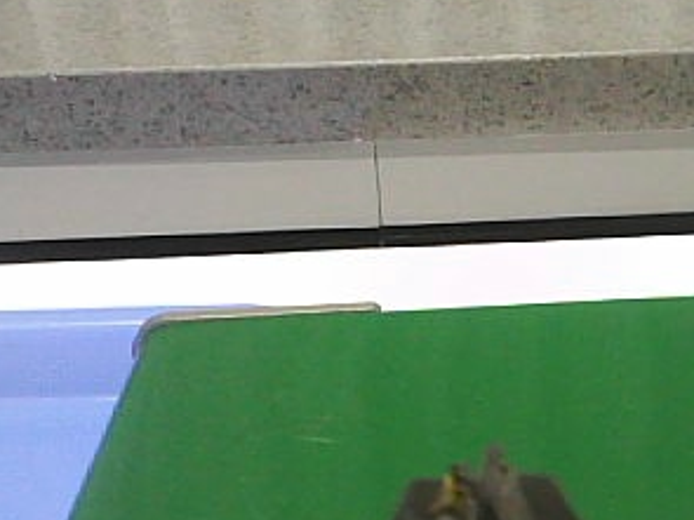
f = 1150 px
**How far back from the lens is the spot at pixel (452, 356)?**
about 13.8 inches

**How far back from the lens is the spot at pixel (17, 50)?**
about 22.9 inches

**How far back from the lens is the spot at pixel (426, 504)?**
about 4.3 inches

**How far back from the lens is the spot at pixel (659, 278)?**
about 20.1 inches

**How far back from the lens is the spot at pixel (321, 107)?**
about 21.4 inches

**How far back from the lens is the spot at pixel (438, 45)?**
about 21.6 inches

